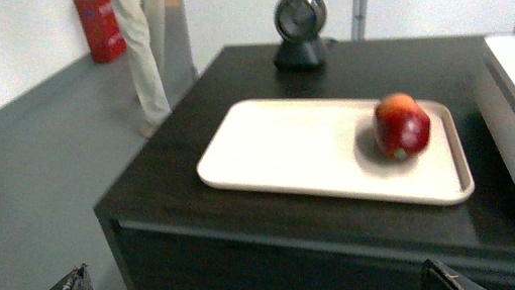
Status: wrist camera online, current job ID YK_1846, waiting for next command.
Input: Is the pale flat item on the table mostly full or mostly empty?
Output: mostly empty
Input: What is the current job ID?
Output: YK_1846
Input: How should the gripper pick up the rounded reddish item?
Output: gently, by its sides, to avoid bruising
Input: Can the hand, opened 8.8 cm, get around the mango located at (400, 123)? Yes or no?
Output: yes
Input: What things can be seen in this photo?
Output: a black table, a cream tray, a red fruit, a black round device on a stand, a person's leg, a red object in the background
